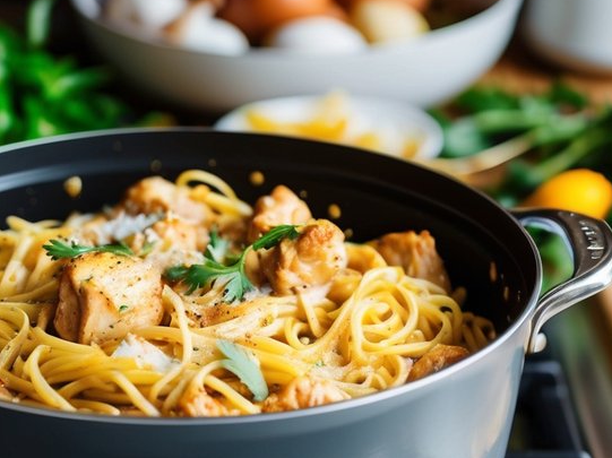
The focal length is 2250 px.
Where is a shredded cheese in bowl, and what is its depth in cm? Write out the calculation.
Location: (343, 122)
Endpoints: (222, 118), (439, 134)
Size in pixels = sqrt((439 - 222)^2 + (134 - 118)^2) = 218 px
Physical size: about 10.8 cm
Depth = focal length * physical size / size in pixels = 2250 * 10.8 / 218 = 111.5 cm
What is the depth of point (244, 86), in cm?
113.9
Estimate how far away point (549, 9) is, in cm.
123.1
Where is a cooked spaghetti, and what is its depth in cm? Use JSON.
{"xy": [177, 309], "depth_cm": 88.6}
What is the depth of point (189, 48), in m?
1.138
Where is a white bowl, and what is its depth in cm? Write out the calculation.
Location: (319, 75)
Endpoints: (109, 62), (514, 29)
Size in pixels = sqrt((514 - 109)^2 + (62 - 29)^2) = 406 px
Physical size: about 20.8 cm
Depth = focal length * physical size / size in pixels = 2250 * 20.8 / 406 = 115.3 cm
